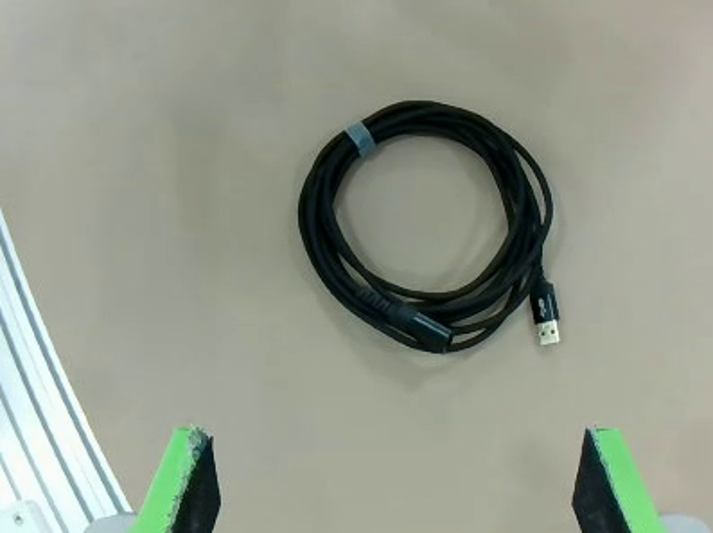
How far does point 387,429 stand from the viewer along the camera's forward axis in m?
0.350

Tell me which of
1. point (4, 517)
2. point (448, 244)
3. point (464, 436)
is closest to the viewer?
point (464, 436)

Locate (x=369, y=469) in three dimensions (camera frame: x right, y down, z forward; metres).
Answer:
(0.007, 0.112, 0.346)

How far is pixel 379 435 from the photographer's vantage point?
350 millimetres

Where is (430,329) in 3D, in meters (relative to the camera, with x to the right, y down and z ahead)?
(0.039, 0.033, 0.338)

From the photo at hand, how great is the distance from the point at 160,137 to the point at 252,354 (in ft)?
0.499

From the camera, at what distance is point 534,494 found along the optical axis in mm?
336

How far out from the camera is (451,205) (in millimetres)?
374

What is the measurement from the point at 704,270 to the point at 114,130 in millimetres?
384

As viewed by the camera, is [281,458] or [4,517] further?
[4,517]

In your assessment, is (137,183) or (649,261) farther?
(137,183)

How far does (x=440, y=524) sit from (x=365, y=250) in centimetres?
16.1

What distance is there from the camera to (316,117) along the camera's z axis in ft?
1.287

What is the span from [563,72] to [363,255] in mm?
174

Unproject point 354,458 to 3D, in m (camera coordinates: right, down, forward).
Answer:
(-0.001, 0.106, 0.348)

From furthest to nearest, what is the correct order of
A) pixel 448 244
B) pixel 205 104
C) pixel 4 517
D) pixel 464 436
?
pixel 4 517 > pixel 205 104 > pixel 448 244 > pixel 464 436

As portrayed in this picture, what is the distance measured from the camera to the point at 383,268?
14.53 inches

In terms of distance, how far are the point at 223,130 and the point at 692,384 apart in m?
0.324

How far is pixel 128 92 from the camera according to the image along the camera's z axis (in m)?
0.408

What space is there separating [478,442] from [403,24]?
26.4 centimetres

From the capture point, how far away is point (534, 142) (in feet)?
1.242

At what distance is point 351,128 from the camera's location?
37.6 centimetres

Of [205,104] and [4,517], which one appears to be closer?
[205,104]
